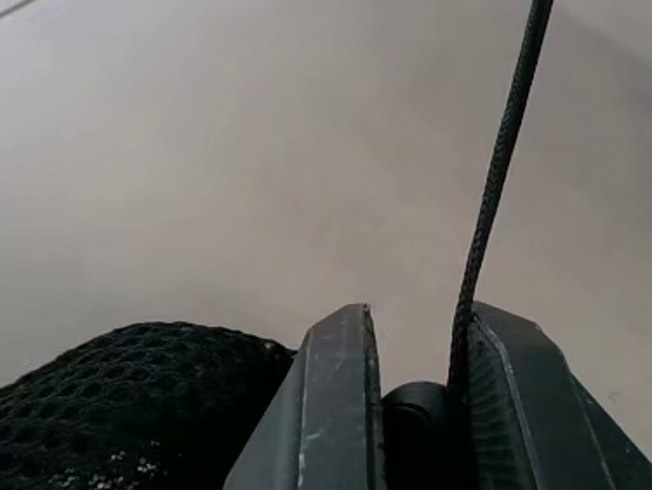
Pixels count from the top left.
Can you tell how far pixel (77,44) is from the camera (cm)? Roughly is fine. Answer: 19 centimetres.
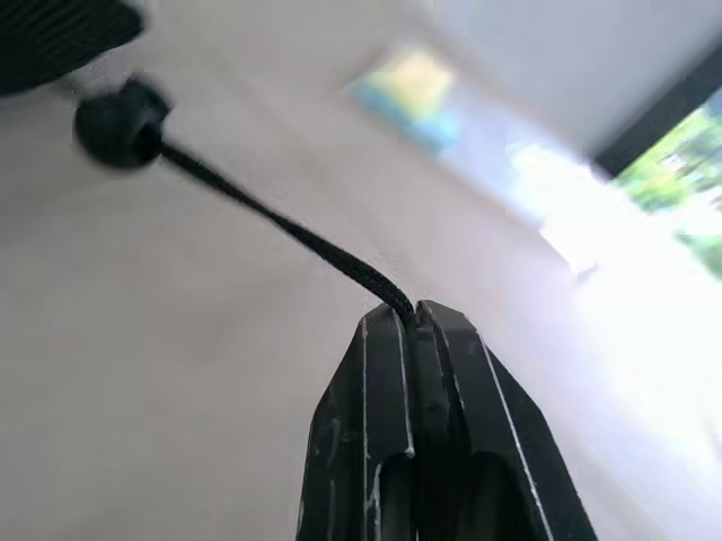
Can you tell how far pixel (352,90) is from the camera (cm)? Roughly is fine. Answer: 31 centimetres.
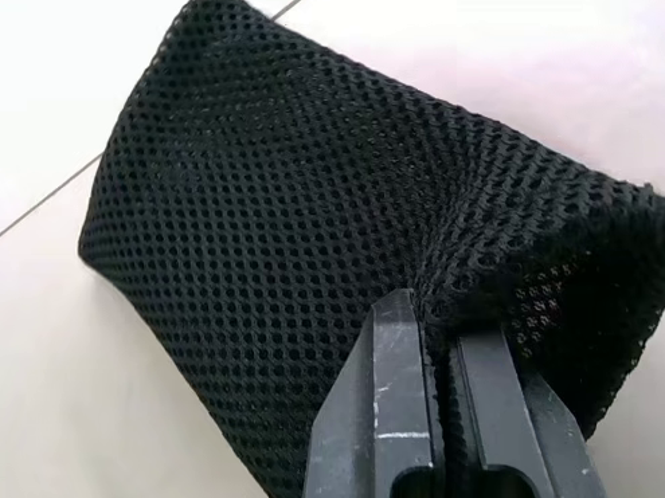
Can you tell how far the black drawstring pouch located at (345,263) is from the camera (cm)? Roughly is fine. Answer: 12 centimetres.
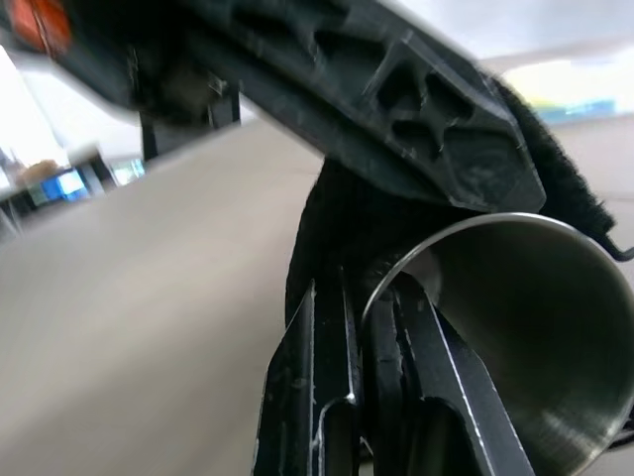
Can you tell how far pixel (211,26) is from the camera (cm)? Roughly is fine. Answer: 6 centimetres.
